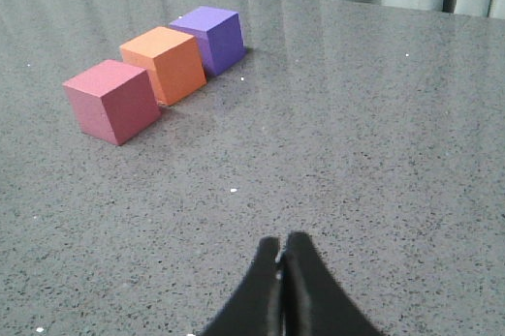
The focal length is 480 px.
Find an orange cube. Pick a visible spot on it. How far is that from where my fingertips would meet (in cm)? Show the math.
Where the fingertips would meet: pixel (295, 271), depth ≈ 11.7 cm
Orange cube: pixel (168, 52), depth ≈ 50.9 cm
Ahead = object depth − fingertip depth = 50.9 − 11.7 = 39.2 cm
Right of the fingertips ≈ -12.5 cm
Down from the fingertips ≈ -12.6 cm
Straight-line distance = √(ahead² + right² + down²) = √(39.2² + (-12.5)² + (-12.6)²) = 43.0 cm
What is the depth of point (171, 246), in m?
0.364
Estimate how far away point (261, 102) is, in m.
0.522
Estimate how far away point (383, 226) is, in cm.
35.9
